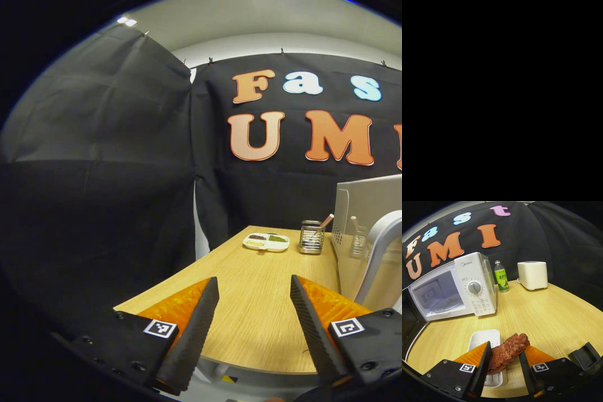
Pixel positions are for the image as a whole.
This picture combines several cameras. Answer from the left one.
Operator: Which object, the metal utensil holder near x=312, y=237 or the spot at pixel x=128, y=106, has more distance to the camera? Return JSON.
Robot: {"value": "spot at pixel x=128, y=106"}
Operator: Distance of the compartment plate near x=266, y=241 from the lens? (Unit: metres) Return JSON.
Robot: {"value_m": 0.605}
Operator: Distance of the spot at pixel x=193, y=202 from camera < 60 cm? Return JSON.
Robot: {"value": false}
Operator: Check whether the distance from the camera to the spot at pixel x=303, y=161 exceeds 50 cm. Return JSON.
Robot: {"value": true}
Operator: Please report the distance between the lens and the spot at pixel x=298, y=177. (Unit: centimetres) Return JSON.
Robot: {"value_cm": 75.2}
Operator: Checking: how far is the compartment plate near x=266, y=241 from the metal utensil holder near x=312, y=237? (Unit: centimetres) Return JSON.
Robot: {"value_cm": 17.2}
